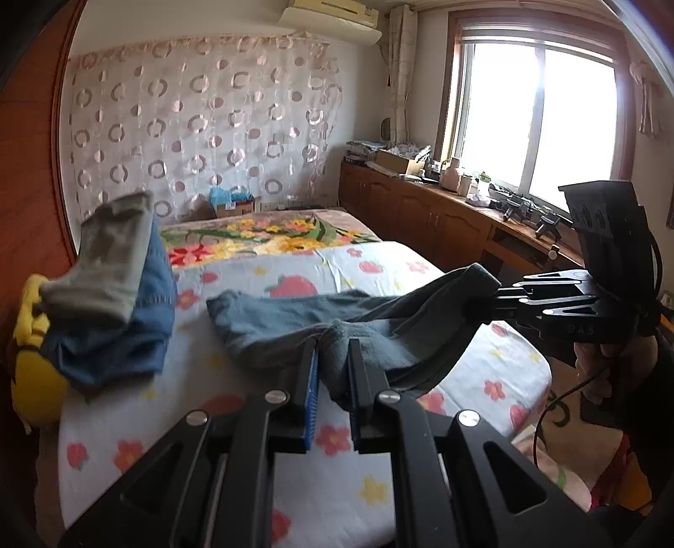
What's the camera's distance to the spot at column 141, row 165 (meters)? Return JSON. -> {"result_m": 1.38}
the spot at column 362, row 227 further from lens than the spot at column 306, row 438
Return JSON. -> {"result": true}
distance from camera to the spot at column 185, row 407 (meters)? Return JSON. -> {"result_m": 0.21}
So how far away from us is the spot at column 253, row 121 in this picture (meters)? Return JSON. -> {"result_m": 1.67}
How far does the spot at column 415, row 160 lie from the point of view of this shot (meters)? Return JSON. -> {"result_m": 1.74}
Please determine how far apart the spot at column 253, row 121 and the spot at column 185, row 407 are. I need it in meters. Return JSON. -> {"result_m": 2.05}
